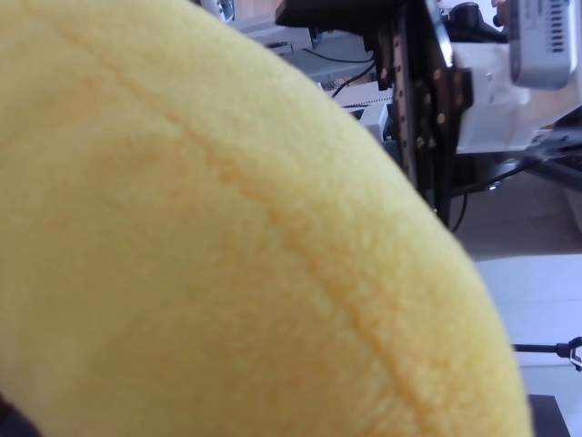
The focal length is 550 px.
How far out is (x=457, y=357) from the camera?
0.079 metres

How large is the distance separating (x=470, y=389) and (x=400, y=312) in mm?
14

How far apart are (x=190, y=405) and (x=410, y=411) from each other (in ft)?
0.095

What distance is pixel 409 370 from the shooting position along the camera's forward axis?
0.075 m

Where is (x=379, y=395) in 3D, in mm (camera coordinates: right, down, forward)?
(11, 23, 73)

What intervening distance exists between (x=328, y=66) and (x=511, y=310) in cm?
191.4

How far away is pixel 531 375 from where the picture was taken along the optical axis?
8.070 ft

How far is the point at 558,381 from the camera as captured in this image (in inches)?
92.99

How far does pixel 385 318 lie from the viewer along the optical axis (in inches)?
3.00

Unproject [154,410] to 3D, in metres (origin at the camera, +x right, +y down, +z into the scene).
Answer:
(-0.018, 0.025, 0.074)

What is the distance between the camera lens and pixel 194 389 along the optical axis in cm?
7.3

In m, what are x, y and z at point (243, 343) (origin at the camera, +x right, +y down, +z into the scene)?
(-0.007, 0.016, 0.073)

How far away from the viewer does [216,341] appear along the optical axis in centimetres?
7.3

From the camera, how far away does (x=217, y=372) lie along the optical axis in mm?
72

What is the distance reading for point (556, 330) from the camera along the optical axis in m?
2.397
